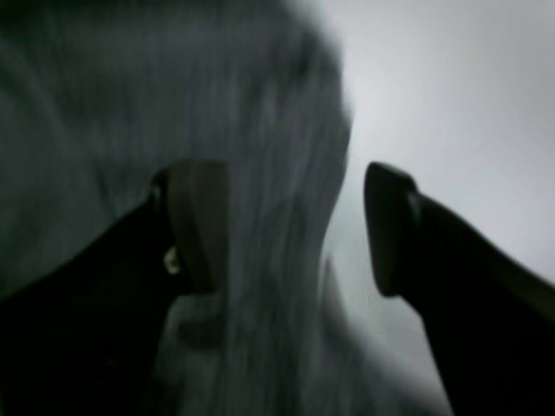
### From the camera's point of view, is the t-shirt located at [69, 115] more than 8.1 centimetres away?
yep

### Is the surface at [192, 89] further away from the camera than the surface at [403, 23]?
nope

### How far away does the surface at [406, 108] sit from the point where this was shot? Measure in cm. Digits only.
16.3

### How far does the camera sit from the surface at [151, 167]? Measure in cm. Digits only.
14.1

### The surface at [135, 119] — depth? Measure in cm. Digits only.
14.4

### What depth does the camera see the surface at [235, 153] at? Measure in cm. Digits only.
14.1

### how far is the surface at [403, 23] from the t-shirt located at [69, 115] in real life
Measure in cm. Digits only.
17.4

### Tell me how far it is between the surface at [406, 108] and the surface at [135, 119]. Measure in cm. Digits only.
13.3

